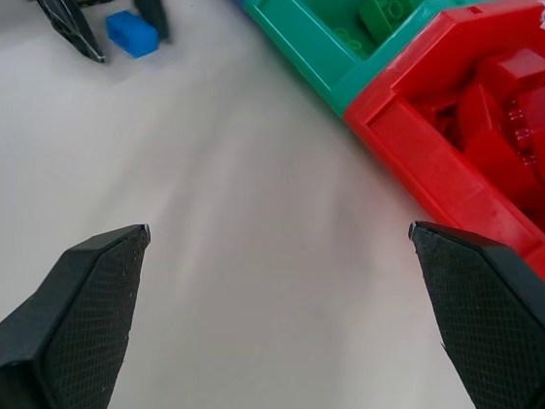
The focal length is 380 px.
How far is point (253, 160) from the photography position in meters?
0.227

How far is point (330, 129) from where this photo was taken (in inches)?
9.78

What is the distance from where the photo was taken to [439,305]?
0.291 feet

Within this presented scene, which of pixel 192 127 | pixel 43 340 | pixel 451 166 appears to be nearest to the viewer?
pixel 43 340

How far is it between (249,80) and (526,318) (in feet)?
0.785

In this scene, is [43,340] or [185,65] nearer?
[43,340]

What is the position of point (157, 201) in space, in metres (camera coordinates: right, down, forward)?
(-0.061, -0.002, 0.204)

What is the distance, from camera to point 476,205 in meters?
0.179

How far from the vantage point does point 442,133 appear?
8.00 inches

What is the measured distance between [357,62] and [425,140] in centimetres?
6.1

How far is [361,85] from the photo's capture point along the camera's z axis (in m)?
0.208

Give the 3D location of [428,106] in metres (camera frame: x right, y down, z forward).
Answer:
(0.081, -0.051, 0.201)

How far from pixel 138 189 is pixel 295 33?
0.443 feet

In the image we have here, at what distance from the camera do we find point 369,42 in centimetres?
29.4

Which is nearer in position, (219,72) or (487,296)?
(487,296)

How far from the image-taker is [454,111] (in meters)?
0.204

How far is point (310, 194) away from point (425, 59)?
0.090m

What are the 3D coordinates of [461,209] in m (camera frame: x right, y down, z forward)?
(0.090, 0.002, 0.183)

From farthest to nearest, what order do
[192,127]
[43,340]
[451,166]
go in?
1. [192,127]
2. [451,166]
3. [43,340]

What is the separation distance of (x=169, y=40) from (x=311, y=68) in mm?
124

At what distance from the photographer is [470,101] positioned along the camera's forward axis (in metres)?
0.190

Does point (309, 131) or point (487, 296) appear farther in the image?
point (309, 131)

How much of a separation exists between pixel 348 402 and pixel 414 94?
155mm
